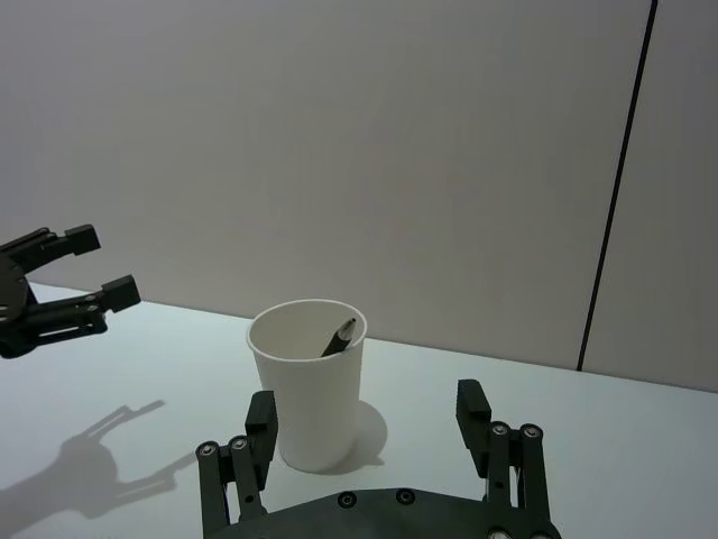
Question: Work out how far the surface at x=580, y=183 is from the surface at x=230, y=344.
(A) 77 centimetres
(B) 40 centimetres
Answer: (B) 40 centimetres

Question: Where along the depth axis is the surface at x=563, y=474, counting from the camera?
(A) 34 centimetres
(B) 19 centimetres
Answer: (A) 34 centimetres

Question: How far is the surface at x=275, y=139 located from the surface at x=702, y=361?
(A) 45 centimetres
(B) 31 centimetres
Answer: (A) 45 centimetres

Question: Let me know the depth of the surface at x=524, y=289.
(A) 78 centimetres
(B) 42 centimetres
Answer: (B) 42 centimetres

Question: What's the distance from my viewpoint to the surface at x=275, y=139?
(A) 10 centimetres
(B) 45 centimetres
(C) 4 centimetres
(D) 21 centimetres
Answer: (B) 45 centimetres

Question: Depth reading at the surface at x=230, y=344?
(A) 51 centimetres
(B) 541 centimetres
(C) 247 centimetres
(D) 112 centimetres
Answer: (A) 51 centimetres

